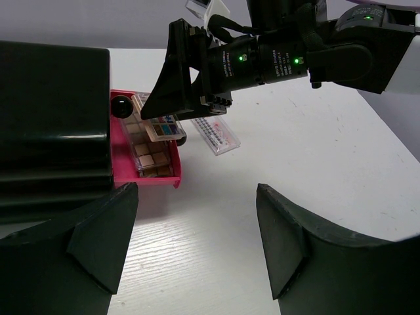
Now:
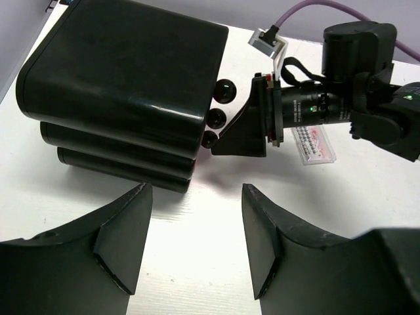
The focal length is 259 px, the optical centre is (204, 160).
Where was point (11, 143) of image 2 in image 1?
out of view
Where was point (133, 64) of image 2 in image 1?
[18, 101]
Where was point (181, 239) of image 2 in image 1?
hidden
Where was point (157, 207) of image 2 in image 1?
hidden
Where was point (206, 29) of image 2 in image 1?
[87, 54]
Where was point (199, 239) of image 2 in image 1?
[141, 252]
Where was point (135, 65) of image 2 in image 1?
[21, 102]
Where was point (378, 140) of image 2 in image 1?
moved
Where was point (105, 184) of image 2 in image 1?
hidden
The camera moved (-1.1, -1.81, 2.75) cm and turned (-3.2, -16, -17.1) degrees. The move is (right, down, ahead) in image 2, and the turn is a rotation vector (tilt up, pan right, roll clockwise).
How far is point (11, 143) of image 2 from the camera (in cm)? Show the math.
In image 1: out of view, so can't triangulate
Depth ~ 40.7 cm
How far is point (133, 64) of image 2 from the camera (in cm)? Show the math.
In image 1: (18, 101)
Lens distortion: small
With the camera's turn undone = (18, 101) rotated by (3.2, 16, 17.1) degrees = (132, 58)
Shift in y = 58 - 64 = -6 px, too small to triangulate
Depth ~ 27.5 cm
